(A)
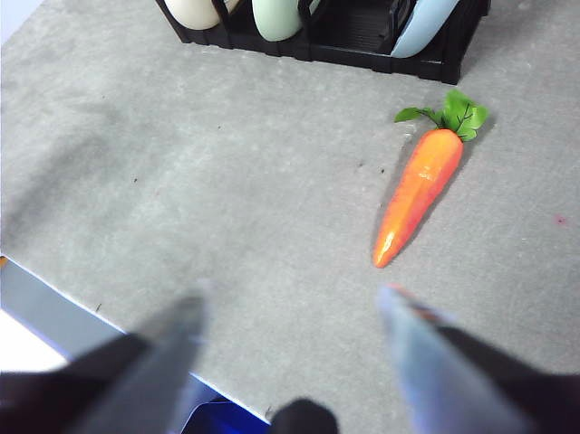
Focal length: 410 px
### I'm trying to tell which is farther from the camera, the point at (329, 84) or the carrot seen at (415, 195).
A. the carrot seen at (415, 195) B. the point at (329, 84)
B. the point at (329, 84)

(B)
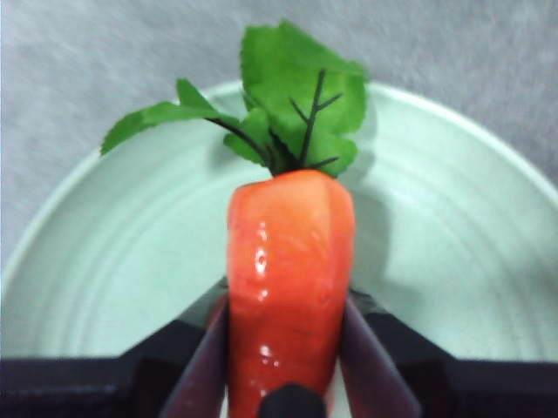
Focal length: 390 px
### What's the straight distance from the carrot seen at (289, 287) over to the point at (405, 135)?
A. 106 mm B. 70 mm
B. 70 mm

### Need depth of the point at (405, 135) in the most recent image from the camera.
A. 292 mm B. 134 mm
B. 134 mm

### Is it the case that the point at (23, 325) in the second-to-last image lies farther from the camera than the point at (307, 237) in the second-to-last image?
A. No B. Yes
B. Yes

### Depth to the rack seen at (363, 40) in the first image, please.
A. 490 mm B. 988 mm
A. 490 mm

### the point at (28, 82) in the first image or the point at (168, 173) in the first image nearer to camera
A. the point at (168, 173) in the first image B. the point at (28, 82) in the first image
A. the point at (168, 173) in the first image

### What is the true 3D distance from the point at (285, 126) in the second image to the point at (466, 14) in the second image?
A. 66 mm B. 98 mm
B. 98 mm

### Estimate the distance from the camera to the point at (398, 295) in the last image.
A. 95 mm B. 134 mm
B. 134 mm

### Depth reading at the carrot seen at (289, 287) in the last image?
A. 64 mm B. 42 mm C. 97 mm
C. 97 mm

